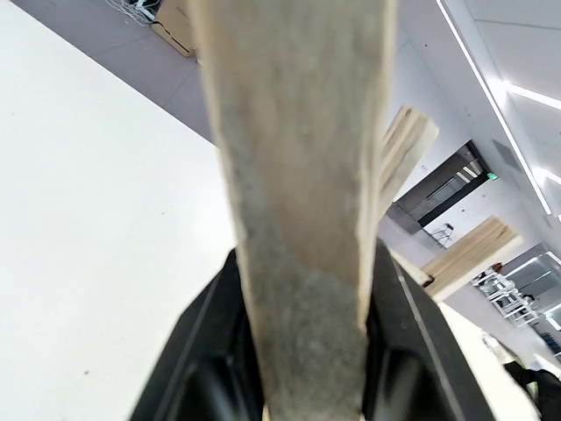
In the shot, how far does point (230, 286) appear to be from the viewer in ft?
0.205

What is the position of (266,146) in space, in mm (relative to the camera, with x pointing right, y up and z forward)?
(-5, 15, 49)

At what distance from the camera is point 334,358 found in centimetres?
5.8

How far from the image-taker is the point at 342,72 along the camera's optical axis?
45mm

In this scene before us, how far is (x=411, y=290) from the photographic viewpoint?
0.062 meters

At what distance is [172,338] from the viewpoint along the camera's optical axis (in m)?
0.056

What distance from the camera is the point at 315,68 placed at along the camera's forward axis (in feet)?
0.145

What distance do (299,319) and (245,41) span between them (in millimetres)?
52

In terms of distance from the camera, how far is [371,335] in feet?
0.180

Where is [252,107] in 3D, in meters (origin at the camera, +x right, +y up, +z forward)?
(-0.007, 0.021, 0.047)

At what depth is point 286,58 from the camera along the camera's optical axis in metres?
0.044

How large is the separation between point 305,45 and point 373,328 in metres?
0.054

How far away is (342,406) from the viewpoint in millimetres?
62

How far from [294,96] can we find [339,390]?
0.206 ft

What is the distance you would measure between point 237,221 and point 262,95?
24 millimetres

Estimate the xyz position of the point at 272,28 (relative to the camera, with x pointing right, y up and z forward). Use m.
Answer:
(-0.003, 0.031, 0.042)
